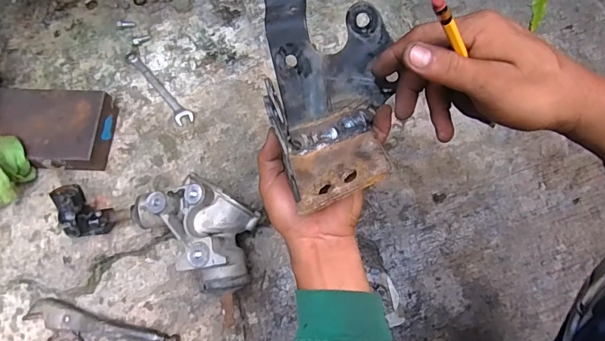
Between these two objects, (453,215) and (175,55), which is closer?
(453,215)

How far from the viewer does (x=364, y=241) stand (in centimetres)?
63.1

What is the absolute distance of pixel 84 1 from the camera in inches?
29.31

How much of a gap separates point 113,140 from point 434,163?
0.51 metres

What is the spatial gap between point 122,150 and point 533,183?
64.7 cm

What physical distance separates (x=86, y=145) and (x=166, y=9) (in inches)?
11.35

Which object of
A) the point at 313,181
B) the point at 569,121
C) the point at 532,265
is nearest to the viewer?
the point at 569,121

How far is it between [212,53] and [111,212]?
0.986ft

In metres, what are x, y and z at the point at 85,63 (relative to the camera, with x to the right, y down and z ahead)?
(-0.368, -0.182, 0.708)

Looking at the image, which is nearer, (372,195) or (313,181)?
(313,181)

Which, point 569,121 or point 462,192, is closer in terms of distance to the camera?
point 569,121

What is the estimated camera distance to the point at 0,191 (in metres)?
0.56

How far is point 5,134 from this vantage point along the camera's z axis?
0.62 m

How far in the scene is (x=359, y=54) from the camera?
357 millimetres

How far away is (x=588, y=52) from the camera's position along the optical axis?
27.59 inches

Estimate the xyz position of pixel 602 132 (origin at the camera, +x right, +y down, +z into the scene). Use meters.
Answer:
(0.188, -0.024, 0.250)

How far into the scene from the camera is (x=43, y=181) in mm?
648

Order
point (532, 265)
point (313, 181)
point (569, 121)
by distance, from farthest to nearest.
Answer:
point (532, 265) → point (313, 181) → point (569, 121)

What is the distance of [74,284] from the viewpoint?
0.64 metres

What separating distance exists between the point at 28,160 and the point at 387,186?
532 millimetres

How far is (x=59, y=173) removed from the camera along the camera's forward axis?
0.65 metres

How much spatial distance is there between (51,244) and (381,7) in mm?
645

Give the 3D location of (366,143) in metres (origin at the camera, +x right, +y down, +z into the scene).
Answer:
(0.058, -0.024, 0.365)
